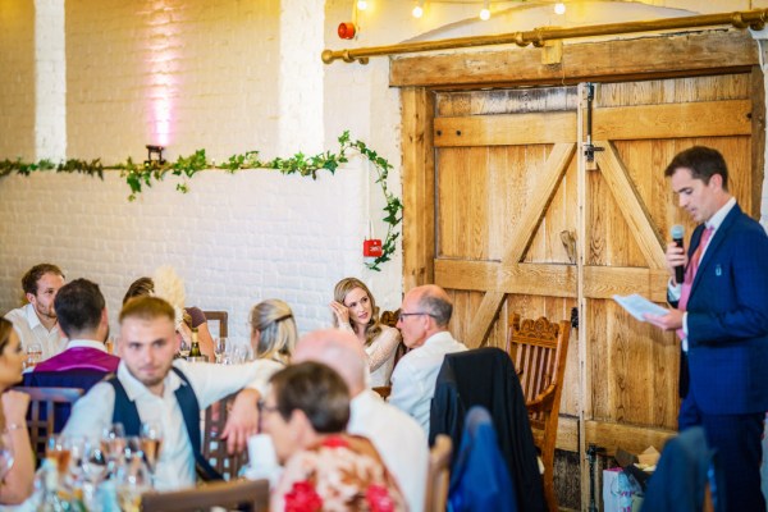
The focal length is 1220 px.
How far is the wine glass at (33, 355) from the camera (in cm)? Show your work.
Opposite edges: (32, 344), (31, 370)
Physical size ~ 11.9 cm
Size in the image = sqrt((32 - 31)**2 + (370 - 344)**2) = 26 px
Distance from the camera = focal length * physical size / size in the image = 1220 * 11.9 / 26 = 558.4 cm
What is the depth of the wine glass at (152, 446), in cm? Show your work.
Opposite edges: (145, 423), (154, 477)
Physical size ~ 15.4 cm
Size in the image = sqrt((154 - 145)**2 + (477 - 423)**2) = 55 px
Distance from the camera = focal length * physical size / size in the image = 1220 * 15.4 / 55 = 341.6 cm
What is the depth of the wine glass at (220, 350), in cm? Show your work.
Opposite edges: (221, 336), (220, 363)
Physical size ~ 12.1 cm
Size in the image = sqrt((221 - 220)**2 + (363 - 336)**2) = 27 px
Distance from the camera = focal length * physical size / size in the image = 1220 * 12.1 / 27 = 546.7 cm
